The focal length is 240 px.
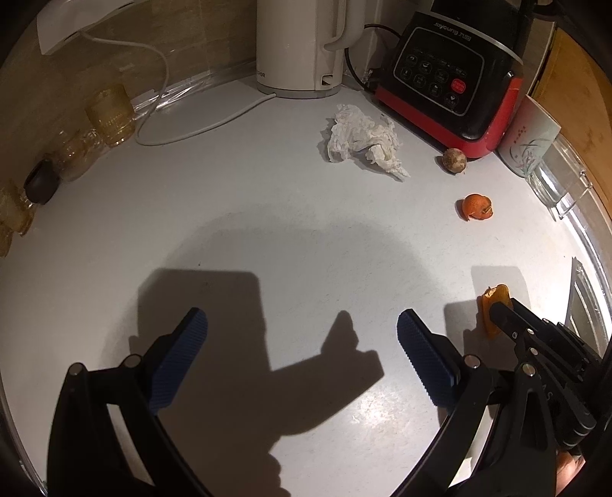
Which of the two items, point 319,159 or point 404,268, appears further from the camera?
point 319,159

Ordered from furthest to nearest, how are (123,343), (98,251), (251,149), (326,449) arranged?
(251,149), (98,251), (123,343), (326,449)

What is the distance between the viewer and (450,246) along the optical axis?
0.633ft

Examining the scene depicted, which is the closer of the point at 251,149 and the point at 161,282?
the point at 161,282

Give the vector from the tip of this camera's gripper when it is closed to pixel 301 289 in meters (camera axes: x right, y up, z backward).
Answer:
(0.001, 0.005, -0.039)

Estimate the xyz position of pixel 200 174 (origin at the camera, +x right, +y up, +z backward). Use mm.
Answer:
(-107, 78, -224)

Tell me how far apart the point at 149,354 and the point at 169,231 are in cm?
14.6

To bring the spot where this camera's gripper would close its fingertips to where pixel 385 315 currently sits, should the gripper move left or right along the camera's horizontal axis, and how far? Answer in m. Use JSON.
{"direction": "right", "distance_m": 0.062}

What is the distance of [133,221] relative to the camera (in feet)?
0.64

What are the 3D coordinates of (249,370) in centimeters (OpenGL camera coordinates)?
(-3.5, -8.1, -14.0)

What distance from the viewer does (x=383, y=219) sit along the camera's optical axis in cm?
20.4

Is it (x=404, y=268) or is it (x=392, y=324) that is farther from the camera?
(x=404, y=268)

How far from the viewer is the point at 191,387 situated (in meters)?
0.13

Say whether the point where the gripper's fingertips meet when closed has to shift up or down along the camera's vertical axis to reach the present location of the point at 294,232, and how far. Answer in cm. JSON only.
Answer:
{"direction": "up", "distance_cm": 4.8}

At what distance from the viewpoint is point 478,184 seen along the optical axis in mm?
243

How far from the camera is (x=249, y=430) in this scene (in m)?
0.12

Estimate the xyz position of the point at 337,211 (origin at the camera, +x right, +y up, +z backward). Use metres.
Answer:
(0.032, 0.033, -0.206)

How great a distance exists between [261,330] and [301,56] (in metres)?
0.34

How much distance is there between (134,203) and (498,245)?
0.40m

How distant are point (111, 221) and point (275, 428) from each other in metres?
0.25

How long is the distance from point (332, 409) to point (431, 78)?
0.37 meters

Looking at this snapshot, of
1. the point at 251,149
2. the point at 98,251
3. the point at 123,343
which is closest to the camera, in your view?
the point at 123,343

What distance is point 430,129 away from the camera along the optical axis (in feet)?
0.84

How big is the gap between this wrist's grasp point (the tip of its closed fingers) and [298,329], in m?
0.03

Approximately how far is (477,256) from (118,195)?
15.75 inches

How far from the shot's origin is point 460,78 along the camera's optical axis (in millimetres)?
182

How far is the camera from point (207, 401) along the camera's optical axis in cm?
12.7
